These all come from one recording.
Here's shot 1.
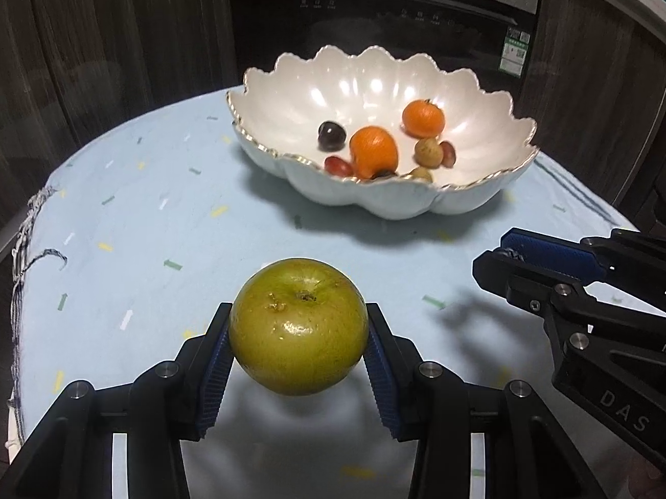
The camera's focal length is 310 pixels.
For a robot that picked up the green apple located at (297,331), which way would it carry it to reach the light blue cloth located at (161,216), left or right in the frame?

Left

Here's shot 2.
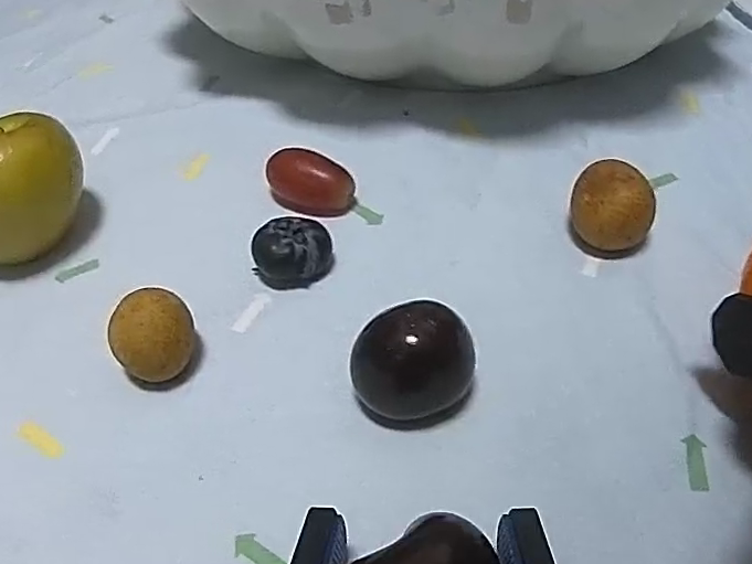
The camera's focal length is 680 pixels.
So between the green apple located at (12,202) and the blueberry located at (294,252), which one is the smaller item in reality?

The blueberry

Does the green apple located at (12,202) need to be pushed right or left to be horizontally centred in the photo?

Right

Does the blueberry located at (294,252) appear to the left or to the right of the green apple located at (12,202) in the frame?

Right

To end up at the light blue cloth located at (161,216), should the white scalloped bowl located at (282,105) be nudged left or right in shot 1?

Left

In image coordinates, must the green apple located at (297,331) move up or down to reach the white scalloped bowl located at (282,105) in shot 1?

Up

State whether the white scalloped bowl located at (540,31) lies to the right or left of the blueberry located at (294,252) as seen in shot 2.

Right

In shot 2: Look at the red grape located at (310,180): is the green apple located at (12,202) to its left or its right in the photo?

Left

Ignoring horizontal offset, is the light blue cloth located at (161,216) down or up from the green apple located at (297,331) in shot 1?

Up

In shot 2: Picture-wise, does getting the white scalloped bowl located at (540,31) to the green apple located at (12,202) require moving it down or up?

Down

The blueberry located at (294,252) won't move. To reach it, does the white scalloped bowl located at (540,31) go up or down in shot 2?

Down

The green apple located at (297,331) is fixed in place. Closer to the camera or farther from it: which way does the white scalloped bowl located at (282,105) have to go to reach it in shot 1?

Closer

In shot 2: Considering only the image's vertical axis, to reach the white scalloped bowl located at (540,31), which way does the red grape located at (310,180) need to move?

Up

